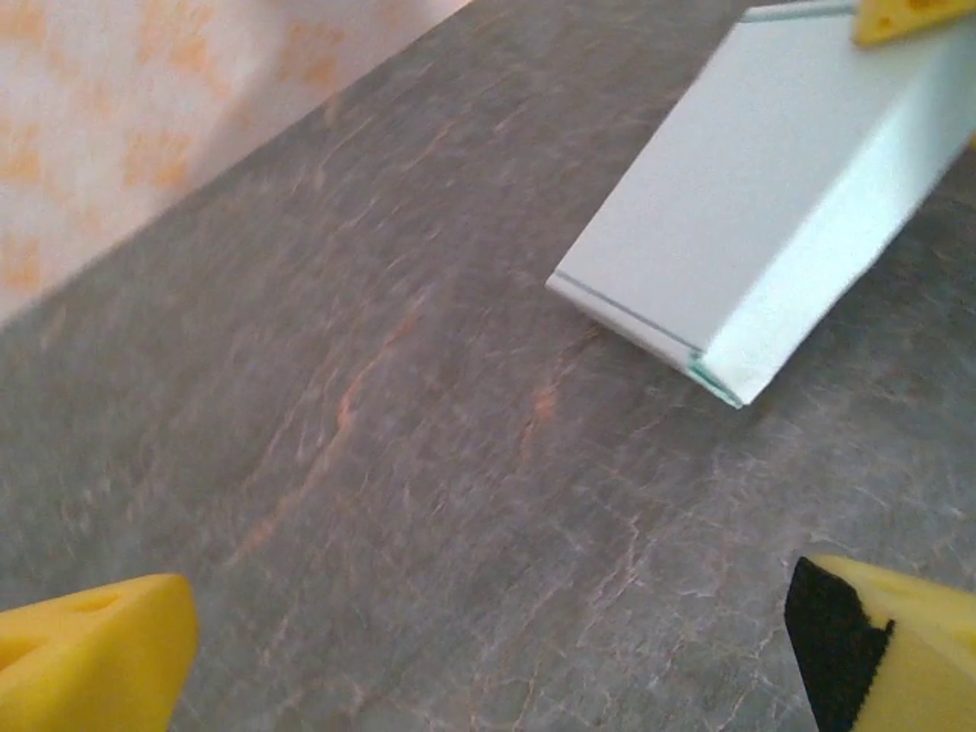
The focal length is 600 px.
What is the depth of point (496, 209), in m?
0.37
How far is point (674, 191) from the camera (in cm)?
24.8
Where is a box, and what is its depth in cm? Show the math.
Position in the image: (748, 229)
Opposite edges: (652, 352), (879, 46)
Apparent span = √((879 − 652)² + (352 − 46)²) = 381 px
Real span ≈ 13.0 cm
Distance = focal length × real span / apparent span = 600 × 13.0 / 381 = 20.5 cm
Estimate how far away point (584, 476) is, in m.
0.27
